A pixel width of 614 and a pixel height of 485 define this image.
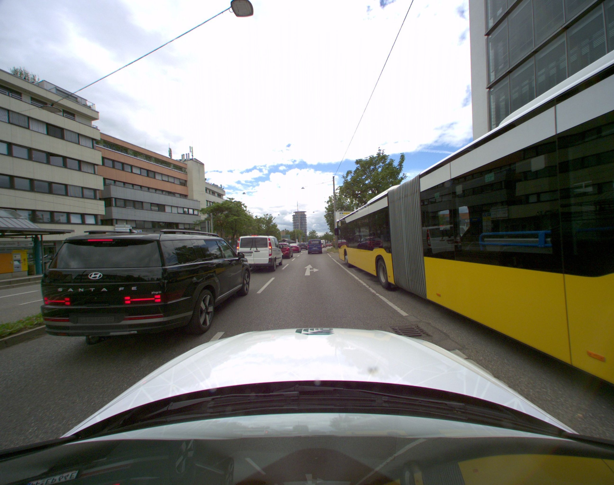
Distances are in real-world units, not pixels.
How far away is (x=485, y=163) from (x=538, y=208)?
2.88 metres

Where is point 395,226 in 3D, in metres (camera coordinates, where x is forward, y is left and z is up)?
(5.94, -2.16, 0.36)

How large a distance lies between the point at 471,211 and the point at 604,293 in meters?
5.11

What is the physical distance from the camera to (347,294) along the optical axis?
6641 mm

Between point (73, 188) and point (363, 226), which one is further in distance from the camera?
point (73, 188)

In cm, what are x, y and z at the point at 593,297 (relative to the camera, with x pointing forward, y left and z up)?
(193, -237, -46)

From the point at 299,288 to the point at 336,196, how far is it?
30649 millimetres

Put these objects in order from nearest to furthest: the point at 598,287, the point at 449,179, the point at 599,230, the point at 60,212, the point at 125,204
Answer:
the point at 598,287
the point at 599,230
the point at 449,179
the point at 60,212
the point at 125,204

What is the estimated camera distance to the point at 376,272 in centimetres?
783

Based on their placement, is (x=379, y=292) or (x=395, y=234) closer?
(x=395, y=234)

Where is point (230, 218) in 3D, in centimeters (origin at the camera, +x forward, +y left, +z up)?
(4859, 1712, 467)

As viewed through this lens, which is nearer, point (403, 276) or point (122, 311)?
point (122, 311)

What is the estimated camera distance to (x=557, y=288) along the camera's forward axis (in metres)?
2.20

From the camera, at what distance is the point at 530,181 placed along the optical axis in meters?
4.40

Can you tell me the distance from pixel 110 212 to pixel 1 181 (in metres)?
12.5

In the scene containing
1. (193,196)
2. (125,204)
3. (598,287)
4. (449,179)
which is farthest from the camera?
(193,196)

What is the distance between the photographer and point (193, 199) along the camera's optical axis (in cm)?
5988

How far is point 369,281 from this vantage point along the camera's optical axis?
331 inches

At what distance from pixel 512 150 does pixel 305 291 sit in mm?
5823

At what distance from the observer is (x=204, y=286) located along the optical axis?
3.92 m

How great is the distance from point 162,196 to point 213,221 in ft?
49.1

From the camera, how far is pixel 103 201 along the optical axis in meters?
42.0

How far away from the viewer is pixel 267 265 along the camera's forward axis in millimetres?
11205
